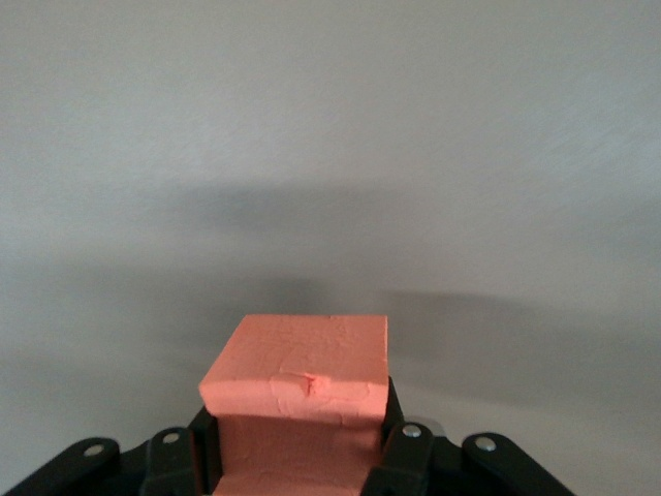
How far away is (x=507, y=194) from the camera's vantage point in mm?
239

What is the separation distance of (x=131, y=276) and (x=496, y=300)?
0.918 feet

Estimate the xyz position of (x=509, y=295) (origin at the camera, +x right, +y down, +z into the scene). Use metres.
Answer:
(0.110, 0.028, 0.248)

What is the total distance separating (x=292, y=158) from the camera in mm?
273

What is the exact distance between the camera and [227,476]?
0.435 ft

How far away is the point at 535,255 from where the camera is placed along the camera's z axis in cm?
24.0

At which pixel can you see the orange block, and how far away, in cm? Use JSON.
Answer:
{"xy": [300, 398], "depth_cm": 12.8}

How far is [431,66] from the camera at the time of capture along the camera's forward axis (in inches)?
9.40

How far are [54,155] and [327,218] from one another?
0.242 meters

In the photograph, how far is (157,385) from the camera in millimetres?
332

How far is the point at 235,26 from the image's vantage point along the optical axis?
10.56 inches

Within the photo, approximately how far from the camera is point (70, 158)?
12.79 inches

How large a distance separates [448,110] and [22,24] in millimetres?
331

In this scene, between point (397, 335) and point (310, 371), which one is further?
point (397, 335)

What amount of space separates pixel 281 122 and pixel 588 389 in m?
0.260

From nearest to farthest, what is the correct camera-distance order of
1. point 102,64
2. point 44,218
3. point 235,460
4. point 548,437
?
point 235,460, point 548,437, point 102,64, point 44,218

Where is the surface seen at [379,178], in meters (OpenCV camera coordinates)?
(0.030, -0.046, 0.259)

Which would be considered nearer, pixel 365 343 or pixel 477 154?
pixel 365 343
